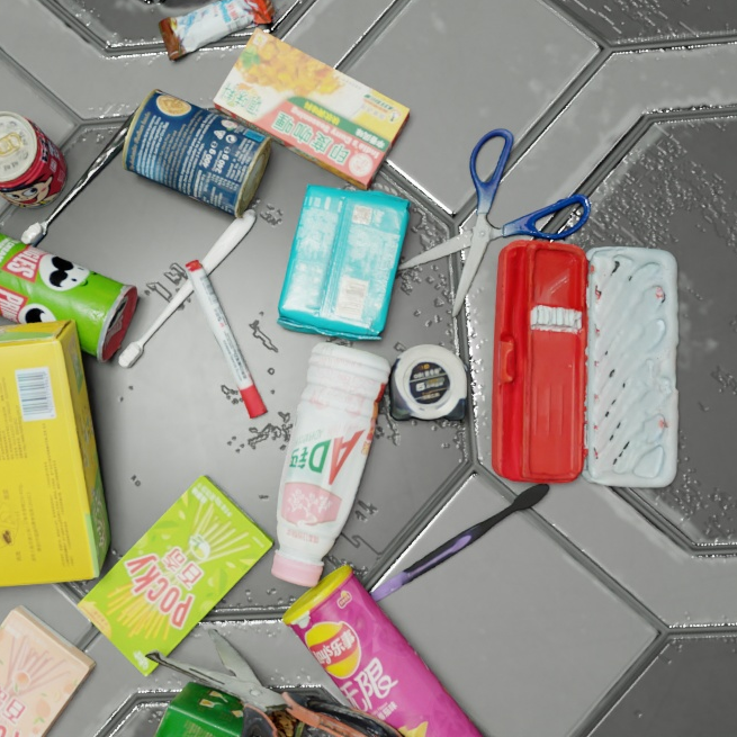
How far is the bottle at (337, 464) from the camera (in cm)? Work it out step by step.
Opposite edges: (354, 347), (294, 584)
True size parallel to the image plane ≈ 20.3 cm
Size in pixels = sqrt((354 - 294)^2 + (584 - 347)^2) = 244 px
Focal length ≈ 1030 px
Depth = focal length * true size / size in pixels = 1030 * 20.3 / 244 = 85.7 cm
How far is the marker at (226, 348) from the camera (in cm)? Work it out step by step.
Opposite edges: (191, 261), (259, 416)
True size parallel to the image plane ≈ 14.6 cm
Size in pixels = sqrt((259 - 191)^2 + (416 - 261)^2) = 169 px
Depth = focal length * true size / size in pixels = 1030 * 14.6 / 169 = 89.0 cm
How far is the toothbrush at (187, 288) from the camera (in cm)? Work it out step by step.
Opposite edges: (254, 210), (122, 366)
True size parallel to the image plane ≈ 18.0 cm
Size in pixels = sqrt((254 - 122)^2 + (366 - 210)^2) = 204 px
Depth = focal length * true size / size in pixels = 1030 * 18.0 / 204 = 90.9 cm
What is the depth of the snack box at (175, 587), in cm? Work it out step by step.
Opposite edges: (239, 508), (110, 641)
True size parallel to the image plane ≈ 15.8 cm
Size in pixels = sqrt((239 - 110)^2 + (641 - 508)^2) = 185 px
Depth = focal length * true size / size in pixels = 1030 * 15.8 / 185 = 88.0 cm
